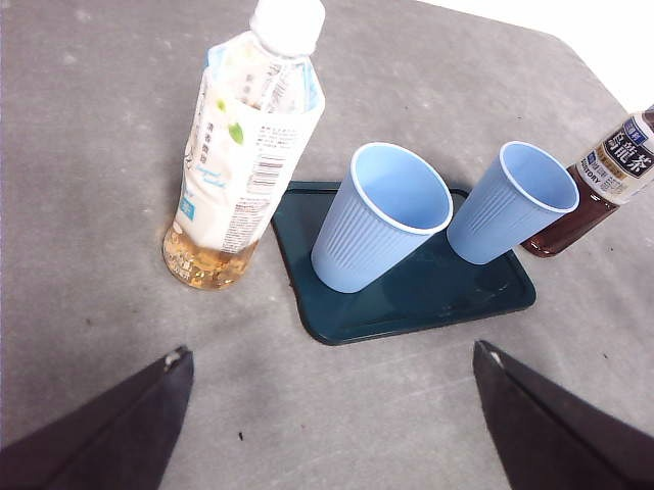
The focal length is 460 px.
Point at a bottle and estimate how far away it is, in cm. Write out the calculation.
Location: (260, 107)
Edge pixels: (192, 128), (300, 153)
Size in pixels = √((300 − 192)² + (153 − 128)²) = 111 px
Actual size ≈ 6.1 cm
Distance = focal length × actual size ÷ size in pixels = 460 × 6.1 ÷ 111 = 25.3 cm
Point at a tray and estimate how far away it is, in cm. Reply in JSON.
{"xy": [432, 290], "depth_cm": 45.2}
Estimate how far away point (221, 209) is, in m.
0.283
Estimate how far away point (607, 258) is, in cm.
61.6
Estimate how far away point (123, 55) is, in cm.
46.6
